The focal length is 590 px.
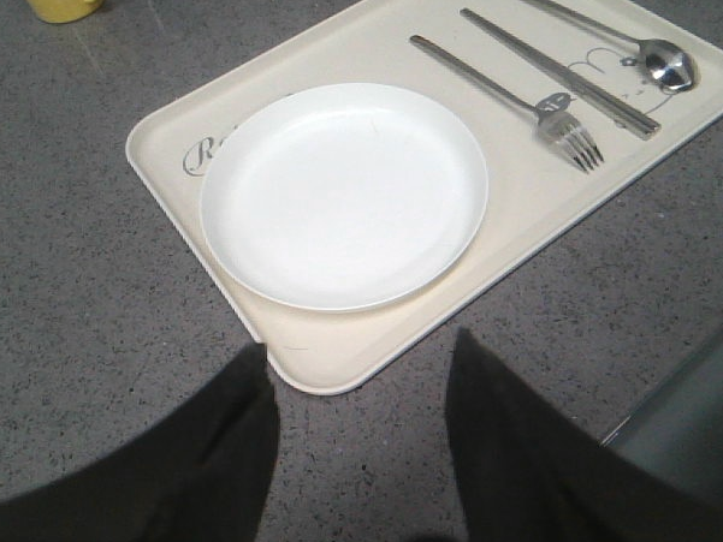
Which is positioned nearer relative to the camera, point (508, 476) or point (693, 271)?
point (508, 476)

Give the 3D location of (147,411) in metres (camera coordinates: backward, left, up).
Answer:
(-0.329, 0.117, -0.077)

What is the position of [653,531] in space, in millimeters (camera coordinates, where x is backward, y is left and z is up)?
(-64, -31, -28)

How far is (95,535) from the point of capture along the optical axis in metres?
0.061

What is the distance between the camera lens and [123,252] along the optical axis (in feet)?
1.274

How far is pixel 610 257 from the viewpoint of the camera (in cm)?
34.8

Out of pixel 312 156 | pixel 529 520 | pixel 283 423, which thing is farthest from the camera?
pixel 312 156

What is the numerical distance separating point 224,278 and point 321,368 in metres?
0.087

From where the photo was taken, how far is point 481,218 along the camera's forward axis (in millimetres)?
351

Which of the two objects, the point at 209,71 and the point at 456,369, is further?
the point at 209,71

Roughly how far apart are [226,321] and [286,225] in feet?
0.239

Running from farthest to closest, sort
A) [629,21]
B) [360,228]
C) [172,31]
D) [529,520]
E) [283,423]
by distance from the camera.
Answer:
[172,31] > [629,21] > [360,228] > [283,423] > [529,520]

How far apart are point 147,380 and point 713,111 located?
39.7 centimetres

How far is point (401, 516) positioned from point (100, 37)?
0.468m

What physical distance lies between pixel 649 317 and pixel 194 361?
0.838 ft

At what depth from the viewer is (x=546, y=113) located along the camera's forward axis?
407 mm

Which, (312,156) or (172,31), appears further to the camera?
(172,31)

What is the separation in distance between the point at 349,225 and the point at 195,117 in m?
0.164

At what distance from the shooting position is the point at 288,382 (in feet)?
1.048

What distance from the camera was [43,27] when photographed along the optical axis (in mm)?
535

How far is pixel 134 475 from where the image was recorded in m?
0.073

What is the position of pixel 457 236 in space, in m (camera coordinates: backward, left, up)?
(-0.356, -0.058, 0.021)

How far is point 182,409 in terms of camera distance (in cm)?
9.0
